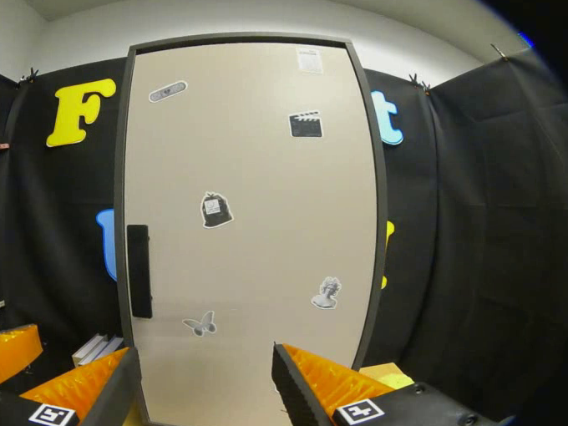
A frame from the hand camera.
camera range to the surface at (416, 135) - 111.6 cm
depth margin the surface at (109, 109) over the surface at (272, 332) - 34.8 cm
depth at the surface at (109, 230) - 68.8 cm
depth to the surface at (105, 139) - 70.9 cm
